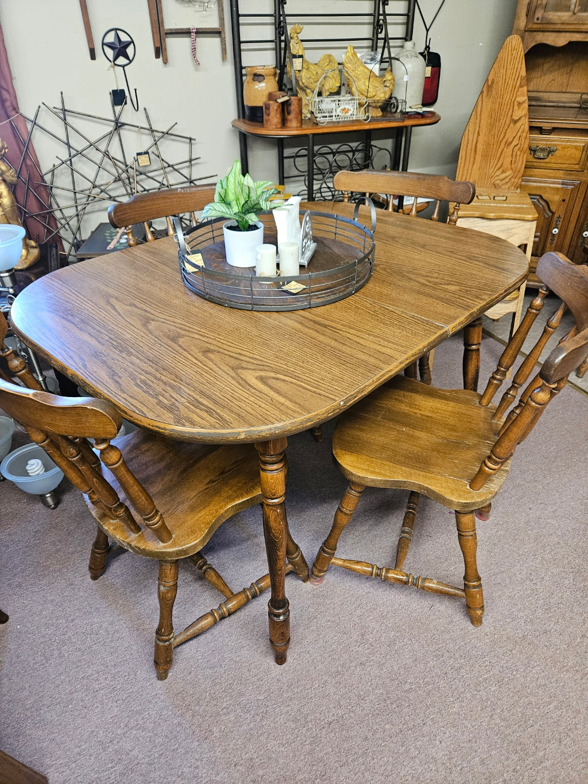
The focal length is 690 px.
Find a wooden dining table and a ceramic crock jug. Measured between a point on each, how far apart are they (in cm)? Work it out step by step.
Wooden dining table: pixel (262, 351), depth ≈ 153.6 cm
Ceramic crock jug: pixel (412, 74), depth ≈ 293.0 cm
Difference in the image plane ≈ 138.0 cm
Depth difference = 293.0 - 153.6 = 139.4 cm
Straight-line distance = sqrt(difference in the image plane^2 + depth difference^2) = sqrt(138.0^2 + 139.4^2) = 196.2 cm
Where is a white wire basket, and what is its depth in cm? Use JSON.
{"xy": [338, 103], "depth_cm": 280.9}
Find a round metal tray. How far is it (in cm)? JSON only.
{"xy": [270, 294], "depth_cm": 171.1}
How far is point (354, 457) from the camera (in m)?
1.71
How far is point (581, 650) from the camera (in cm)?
175.6
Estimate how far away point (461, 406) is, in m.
1.84
